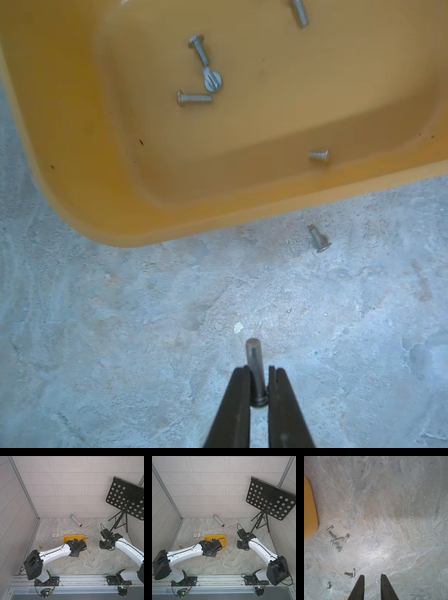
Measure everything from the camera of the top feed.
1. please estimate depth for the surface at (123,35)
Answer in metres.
0.185 m
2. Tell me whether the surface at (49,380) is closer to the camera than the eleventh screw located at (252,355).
No
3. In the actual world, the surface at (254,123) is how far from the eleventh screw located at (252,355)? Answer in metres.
0.133 m
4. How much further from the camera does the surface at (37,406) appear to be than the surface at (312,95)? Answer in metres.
0.100 m
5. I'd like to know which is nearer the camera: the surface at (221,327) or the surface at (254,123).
The surface at (254,123)
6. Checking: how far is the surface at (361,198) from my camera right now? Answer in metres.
0.155 m
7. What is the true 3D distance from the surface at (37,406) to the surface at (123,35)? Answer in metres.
0.304 m
